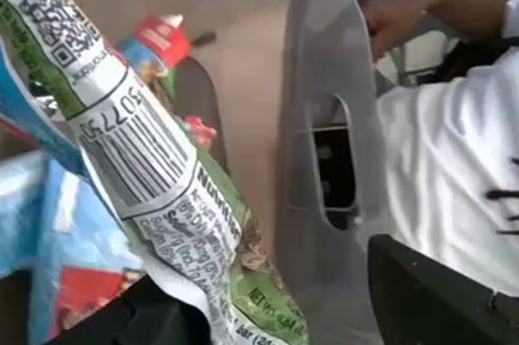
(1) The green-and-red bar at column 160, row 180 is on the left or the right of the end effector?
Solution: Left.
